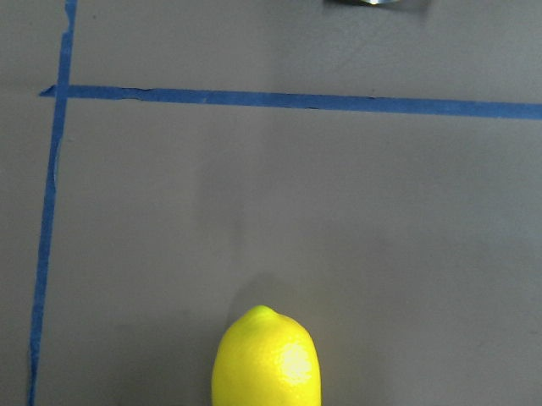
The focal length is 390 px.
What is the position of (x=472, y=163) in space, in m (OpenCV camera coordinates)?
(0.130, -0.025, 0.254)

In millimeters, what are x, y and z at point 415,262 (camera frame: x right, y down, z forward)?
(94, 40, 258)

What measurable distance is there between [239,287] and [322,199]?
0.085 meters

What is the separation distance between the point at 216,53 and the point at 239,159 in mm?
79

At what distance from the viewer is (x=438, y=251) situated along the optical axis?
25.6cm

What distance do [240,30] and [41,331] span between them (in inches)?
10.59

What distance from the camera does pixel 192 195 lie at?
0.282 meters

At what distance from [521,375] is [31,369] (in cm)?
34.5

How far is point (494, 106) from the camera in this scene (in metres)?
0.253

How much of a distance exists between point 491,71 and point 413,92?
5.0cm

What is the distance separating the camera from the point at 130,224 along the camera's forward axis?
0.289m

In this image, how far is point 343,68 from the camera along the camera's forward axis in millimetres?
268

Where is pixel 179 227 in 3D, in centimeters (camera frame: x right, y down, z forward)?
(-6.7, 1.8, 28.3)

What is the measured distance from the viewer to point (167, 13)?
0.947 ft

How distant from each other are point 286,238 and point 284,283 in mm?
32

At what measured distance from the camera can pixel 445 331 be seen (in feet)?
0.833

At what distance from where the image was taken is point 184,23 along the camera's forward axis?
0.940ft

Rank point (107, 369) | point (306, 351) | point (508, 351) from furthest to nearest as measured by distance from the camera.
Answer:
point (107, 369) > point (508, 351) > point (306, 351)

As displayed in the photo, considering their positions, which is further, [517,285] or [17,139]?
[17,139]

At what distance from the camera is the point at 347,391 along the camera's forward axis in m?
0.262

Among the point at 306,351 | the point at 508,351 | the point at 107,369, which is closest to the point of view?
the point at 306,351

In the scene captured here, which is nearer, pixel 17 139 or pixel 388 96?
pixel 388 96

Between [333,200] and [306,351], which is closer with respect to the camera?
[306,351]
